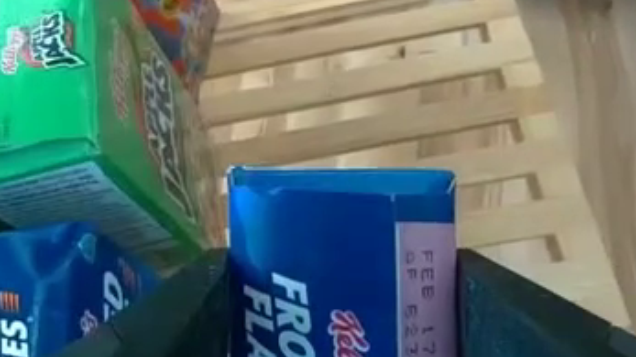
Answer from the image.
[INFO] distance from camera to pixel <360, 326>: 9 cm
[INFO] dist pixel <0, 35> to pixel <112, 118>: 4 cm
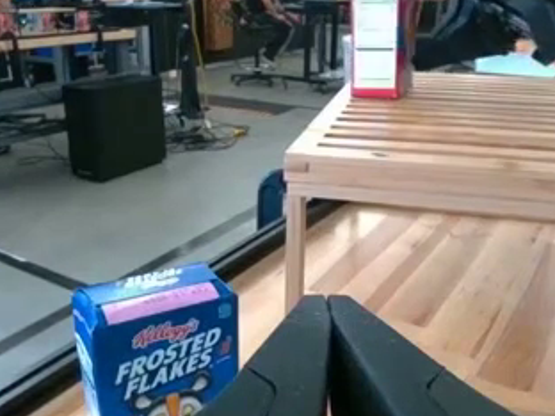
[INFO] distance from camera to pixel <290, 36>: 606 cm
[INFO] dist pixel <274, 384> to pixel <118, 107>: 364 cm
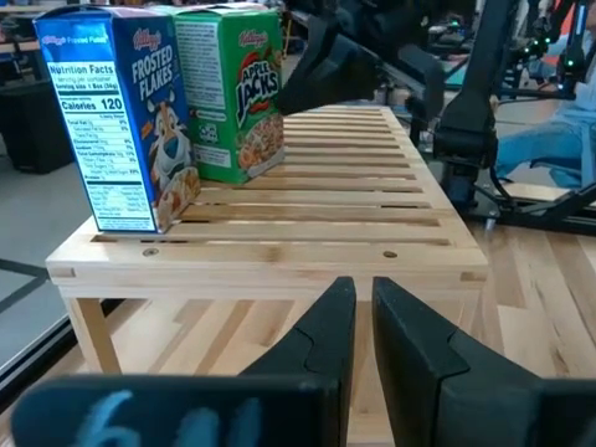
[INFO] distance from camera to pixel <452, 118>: 56 cm
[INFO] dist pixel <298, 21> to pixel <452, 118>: 29 cm
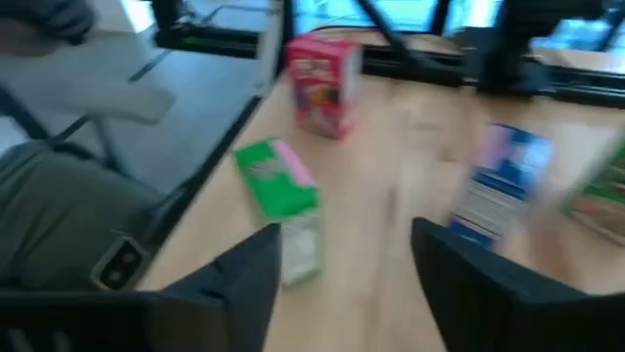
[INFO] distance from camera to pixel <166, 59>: 225 cm
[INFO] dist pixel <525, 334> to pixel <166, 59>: 261 cm
